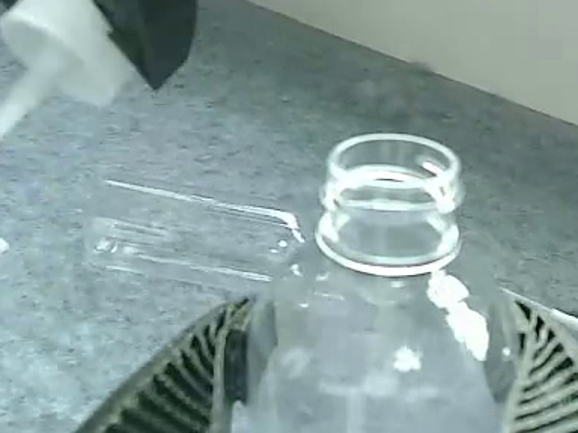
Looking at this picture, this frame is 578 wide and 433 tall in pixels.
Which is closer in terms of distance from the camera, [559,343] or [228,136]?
[559,343]

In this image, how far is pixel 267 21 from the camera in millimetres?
563

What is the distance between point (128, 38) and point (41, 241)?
229mm

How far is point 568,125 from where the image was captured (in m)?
0.45

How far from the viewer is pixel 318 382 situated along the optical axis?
90mm

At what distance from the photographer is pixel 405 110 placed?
455 millimetres

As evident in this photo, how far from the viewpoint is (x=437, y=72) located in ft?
1.66

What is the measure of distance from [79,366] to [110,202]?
105 millimetres

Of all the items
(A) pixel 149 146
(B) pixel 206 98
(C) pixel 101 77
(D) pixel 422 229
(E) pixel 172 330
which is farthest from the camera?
(B) pixel 206 98

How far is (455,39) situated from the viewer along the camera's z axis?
486mm

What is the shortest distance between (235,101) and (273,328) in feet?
1.19

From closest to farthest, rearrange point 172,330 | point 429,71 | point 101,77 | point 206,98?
point 101,77 < point 172,330 < point 206,98 < point 429,71

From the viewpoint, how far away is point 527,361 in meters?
0.09

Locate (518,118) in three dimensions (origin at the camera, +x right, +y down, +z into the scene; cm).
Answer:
(15.9, -6.8, 45.6)

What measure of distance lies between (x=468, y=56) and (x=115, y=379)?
344 millimetres

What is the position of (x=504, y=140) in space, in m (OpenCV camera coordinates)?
(0.141, -0.050, 0.431)

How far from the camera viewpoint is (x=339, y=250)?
88 millimetres

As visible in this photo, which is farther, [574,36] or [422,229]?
[574,36]

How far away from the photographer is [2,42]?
1.608ft

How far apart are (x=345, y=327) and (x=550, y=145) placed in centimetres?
38.3

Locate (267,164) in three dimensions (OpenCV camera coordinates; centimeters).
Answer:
(-1.2, -3.0, 39.0)

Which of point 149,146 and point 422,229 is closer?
point 422,229

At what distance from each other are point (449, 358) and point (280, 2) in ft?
1.73
